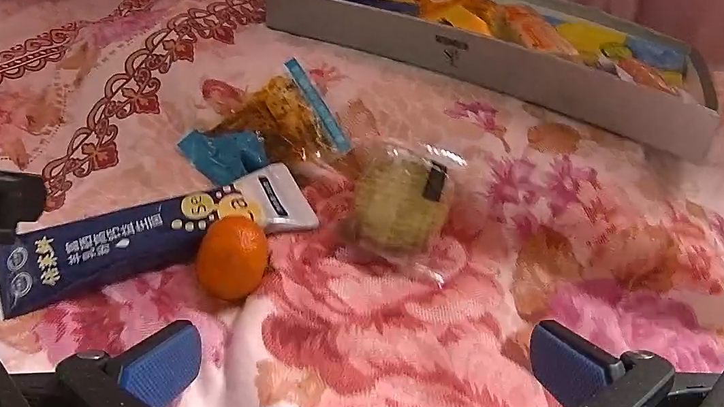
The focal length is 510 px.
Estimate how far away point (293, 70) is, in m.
0.312
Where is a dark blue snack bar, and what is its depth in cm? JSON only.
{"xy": [135, 244], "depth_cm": 22.1}
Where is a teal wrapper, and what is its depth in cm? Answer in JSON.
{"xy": [224, 152], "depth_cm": 29.0}
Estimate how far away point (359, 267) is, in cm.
25.7
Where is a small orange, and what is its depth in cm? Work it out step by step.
Position in the image: (232, 258)
Endpoints: (213, 298), (253, 219)
Size in the image = sqrt((253 - 213)**2 + (298 - 219)**2) = 89 px
True size ~ 4.0 cm
Distance from the camera = focal length * true size / size in the image = 510 * 4.0 / 89 = 22.9 cm
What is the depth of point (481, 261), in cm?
27.3
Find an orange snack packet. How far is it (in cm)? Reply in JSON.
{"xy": [285, 115], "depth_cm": 30.8}
